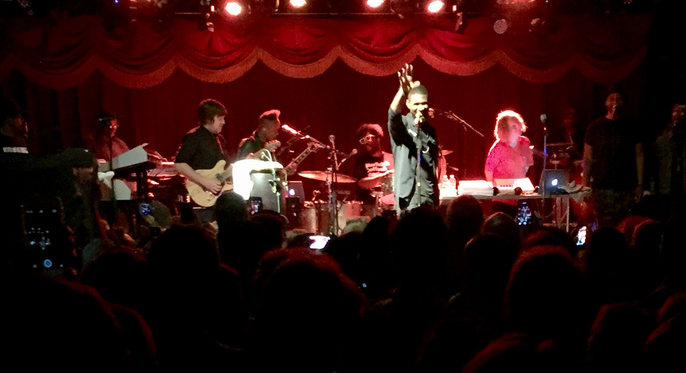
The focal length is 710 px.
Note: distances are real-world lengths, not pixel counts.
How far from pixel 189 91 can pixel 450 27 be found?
4634mm

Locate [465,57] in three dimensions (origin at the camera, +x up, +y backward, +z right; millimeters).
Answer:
(1822, -9964, 1741)

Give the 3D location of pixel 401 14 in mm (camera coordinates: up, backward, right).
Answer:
(2316, -9488, 788)

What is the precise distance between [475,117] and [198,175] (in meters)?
5.53

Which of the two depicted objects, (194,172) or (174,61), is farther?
(174,61)

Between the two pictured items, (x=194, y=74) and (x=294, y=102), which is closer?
(x=194, y=74)

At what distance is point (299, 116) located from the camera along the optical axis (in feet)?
40.0

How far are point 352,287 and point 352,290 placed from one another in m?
0.03

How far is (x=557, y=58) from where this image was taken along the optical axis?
9.83 m

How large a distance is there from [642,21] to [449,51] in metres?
2.67

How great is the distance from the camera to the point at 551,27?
958 centimetres

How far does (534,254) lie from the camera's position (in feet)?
7.49

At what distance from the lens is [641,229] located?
3.72m

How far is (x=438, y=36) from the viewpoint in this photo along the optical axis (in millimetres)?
9907

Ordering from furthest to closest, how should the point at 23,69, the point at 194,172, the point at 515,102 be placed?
the point at 515,102
the point at 23,69
the point at 194,172

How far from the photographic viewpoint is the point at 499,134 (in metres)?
9.21

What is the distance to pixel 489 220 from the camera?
402 cm

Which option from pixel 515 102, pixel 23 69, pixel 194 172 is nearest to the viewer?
pixel 194 172

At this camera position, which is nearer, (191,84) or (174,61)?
(174,61)

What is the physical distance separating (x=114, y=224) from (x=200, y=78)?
3115mm

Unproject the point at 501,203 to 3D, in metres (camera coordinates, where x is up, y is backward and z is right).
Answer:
(-0.20, -8.45, 1.90)

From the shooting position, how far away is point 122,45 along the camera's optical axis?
32.3ft

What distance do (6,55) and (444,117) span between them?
6.66 metres
